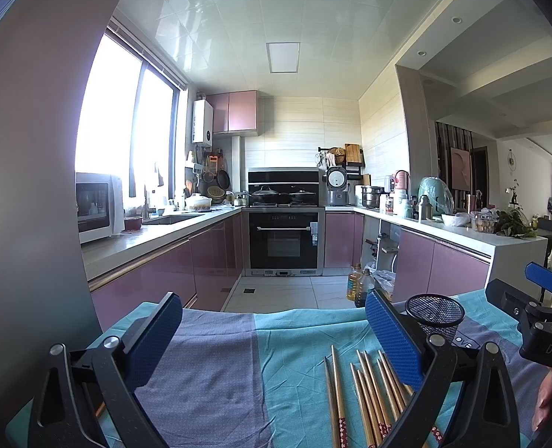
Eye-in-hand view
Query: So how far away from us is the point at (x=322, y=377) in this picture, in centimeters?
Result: It's roughly 23.2cm from the lens.
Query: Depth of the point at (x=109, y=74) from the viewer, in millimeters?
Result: It's roughly 964mm from the lens.
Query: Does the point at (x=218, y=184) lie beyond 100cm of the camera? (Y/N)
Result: Y
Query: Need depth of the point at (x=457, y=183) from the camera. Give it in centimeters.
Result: The depth is 270.8cm.
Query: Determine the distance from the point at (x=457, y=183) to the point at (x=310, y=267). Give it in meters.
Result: Roughly 2.722m in a straight line.
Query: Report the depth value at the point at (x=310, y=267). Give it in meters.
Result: Roughly 2.437m.
